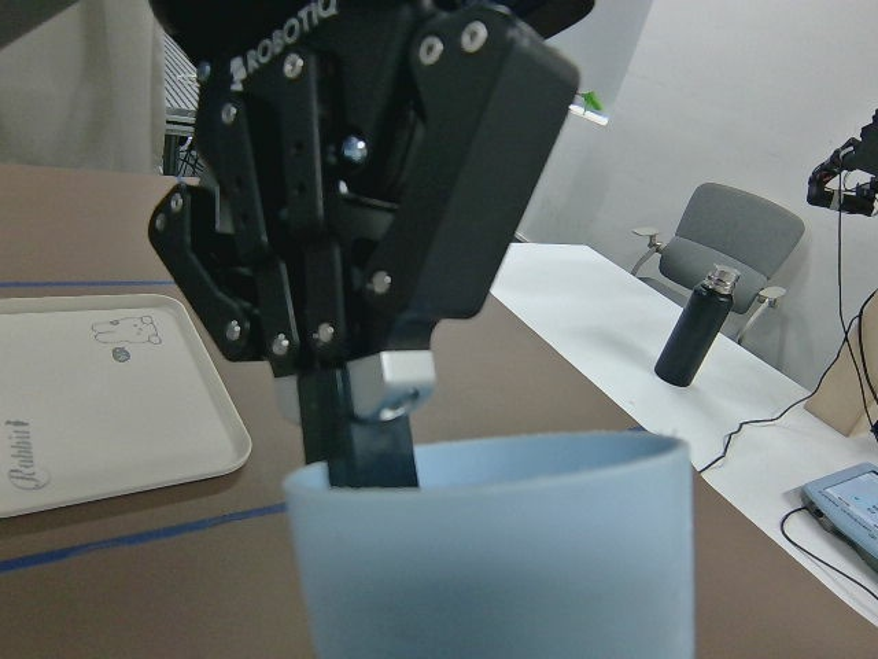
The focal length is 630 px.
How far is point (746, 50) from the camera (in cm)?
254.5
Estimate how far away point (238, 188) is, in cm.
16.4
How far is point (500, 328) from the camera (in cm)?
94.5
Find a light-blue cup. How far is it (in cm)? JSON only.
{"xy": [538, 545], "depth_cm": 9.9}
